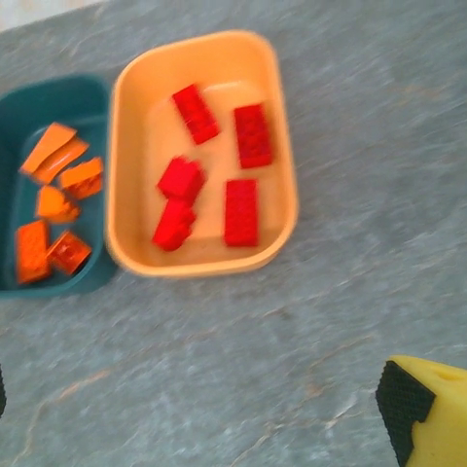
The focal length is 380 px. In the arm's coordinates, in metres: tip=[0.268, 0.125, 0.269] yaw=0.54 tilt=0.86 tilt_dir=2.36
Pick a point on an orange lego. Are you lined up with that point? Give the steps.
Orange lego: pixel (69, 252)
Where the gripper would land if lowered straight down: (272, 377)
Gap right in the image ≈ -0.195 m
Gap up in the image ≈ 0.122 m
Image right, in the arm's axes = (cos(yaw), sin(yaw)) = (cos(0.54), sin(0.54)) = (0.858, 0.514)
Image up, in the arm's axes = (-sin(yaw), cos(yaw)) = (-0.514, 0.858)
Move = gap right · image right + gap up · image up = -0.195 · (0.858, 0.514) + 0.122 · (-0.514, 0.858) = (-0.230, 0.004) m
Target = tip + move = (0.268, 0.125) + (-0.230, 0.004) = (0.038, 0.129) m
Length of the move = √((-0.230)² + 0.004²) = 0.230 m
Lined up (within 0.02 m)? 0.230 ≥ 0.02, so no
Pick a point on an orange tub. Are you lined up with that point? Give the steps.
Orange tub: pixel (231, 63)
Where the gripper would land if lowered straight down: (272, 377)
Gap right in the image ≈ -0.016 m
Gap up in the image ≈ 0.312 m
Image right, in the arm's axes = (cos(yaw), sin(yaw)) = (cos(0.54), sin(0.54)) = (0.858, 0.514)
Image up, in the arm's axes = (-sin(yaw), cos(yaw)) = (-0.514, 0.858)
Move = gap right · image right + gap up · image up = -0.016 · (0.858, 0.514) + 0.312 · (-0.514, 0.858) = (-0.174, 0.259) m
Target = tip + move = (0.268, 0.125) + (-0.174, 0.259) = (0.094, 0.384) m
Length of the move = √((-0.174)² + 0.259²) = 0.312 m
Lined up (within 0.02 m)? 0.312 ≥ 0.02, so no
